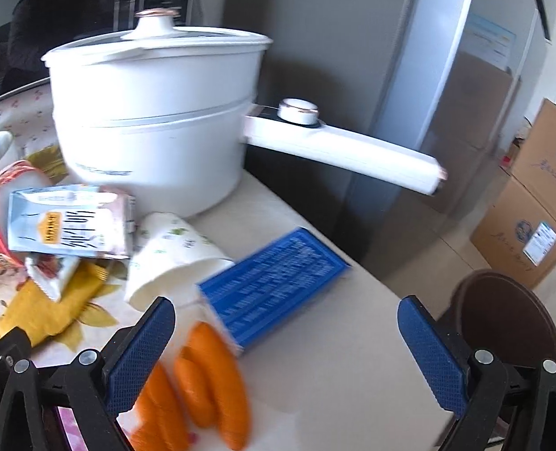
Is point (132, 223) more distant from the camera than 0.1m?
Yes
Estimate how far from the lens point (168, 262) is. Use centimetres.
18.8cm
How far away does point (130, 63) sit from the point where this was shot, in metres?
0.141m
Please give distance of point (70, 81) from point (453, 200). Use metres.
0.747m
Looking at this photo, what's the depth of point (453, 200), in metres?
0.589m
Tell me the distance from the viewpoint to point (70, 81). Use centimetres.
14.2cm
